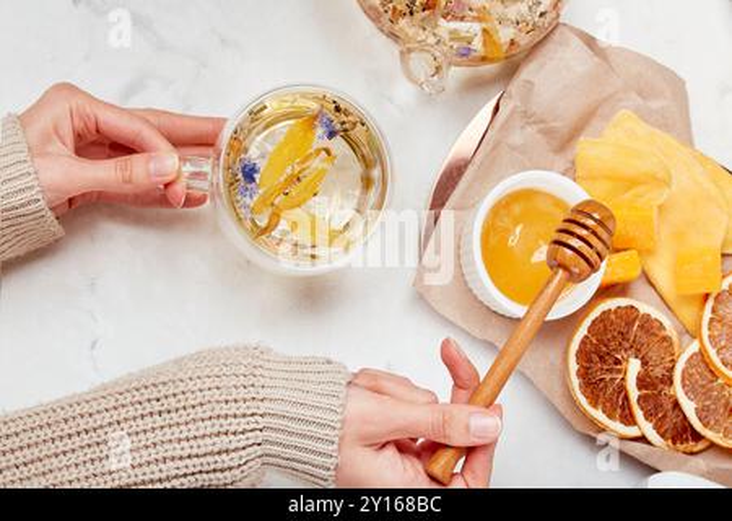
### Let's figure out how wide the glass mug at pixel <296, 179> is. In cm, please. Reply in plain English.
I'd estimate 9.3 cm.

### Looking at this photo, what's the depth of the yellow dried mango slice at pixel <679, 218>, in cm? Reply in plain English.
The yellow dried mango slice at pixel <679, 218> sits about 76.2 cm away.

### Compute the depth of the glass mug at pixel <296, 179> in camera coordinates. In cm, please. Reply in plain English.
73.2 cm or so.

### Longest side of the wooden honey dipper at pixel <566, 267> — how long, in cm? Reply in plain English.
That's around 14.9 cm.

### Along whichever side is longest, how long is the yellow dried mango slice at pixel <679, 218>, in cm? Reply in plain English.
I'd say 11.5 cm.

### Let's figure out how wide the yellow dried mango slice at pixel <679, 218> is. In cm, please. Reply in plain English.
6.0 cm

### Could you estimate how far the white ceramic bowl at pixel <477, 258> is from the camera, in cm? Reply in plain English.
Roughly 74.3 cm.

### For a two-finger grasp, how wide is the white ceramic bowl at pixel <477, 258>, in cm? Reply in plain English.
Best guess: 7.3 cm.

